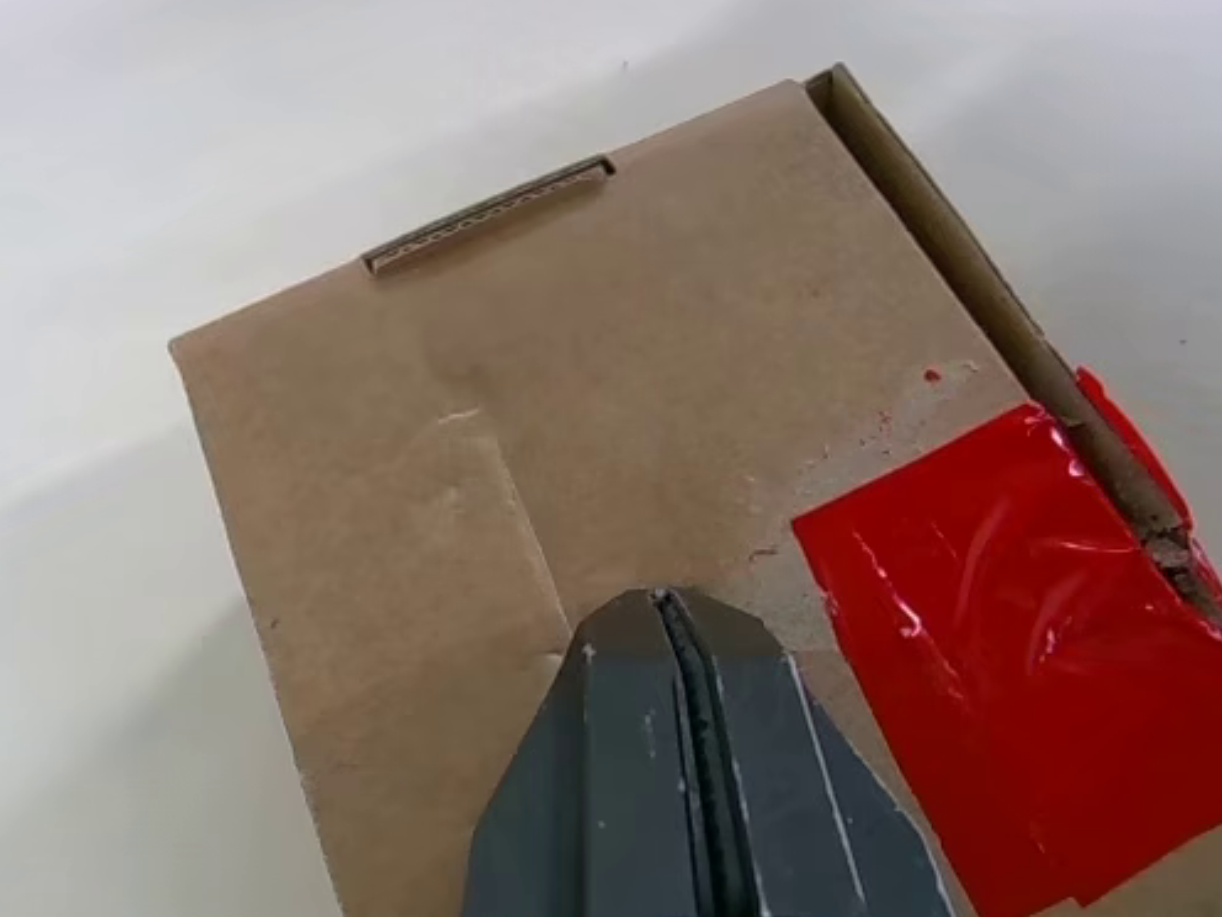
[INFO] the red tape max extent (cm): 4.4
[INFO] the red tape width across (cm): 3.1
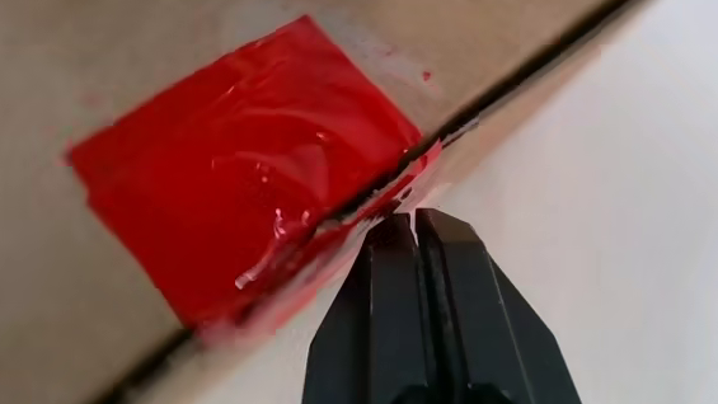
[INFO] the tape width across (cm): 4.2
